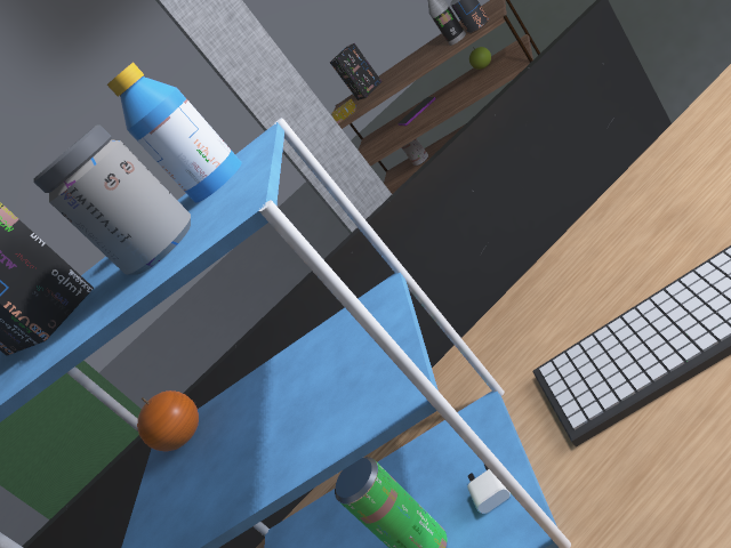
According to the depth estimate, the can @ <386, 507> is 0.651 metres from the camera.
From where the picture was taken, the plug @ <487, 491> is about 0.697 metres away.
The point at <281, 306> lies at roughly 1.211 metres from the camera.
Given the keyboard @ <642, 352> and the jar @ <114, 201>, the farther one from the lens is the keyboard.
